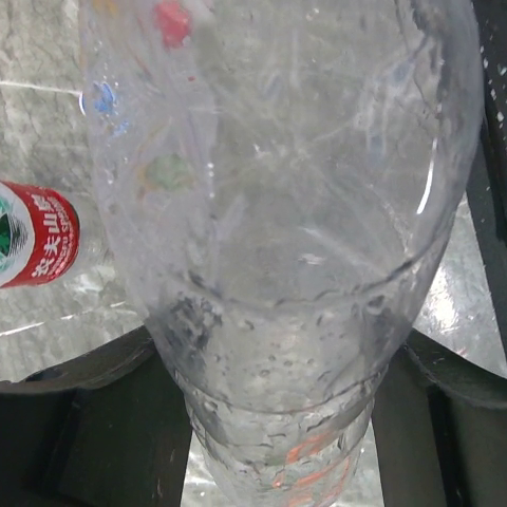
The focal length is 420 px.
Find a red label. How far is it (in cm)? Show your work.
Location: (51, 211)
Opposite edges: (41, 187), (41, 283)
Size in the image = 283 − 187 = 96 px
Actual size ≈ 5.8 cm
Distance = focal length × actual size ÷ size in the image = 420 × 5.8 ÷ 96 = 25.4 cm
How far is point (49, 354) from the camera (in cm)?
31.4
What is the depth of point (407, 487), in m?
0.09
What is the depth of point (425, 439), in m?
0.08
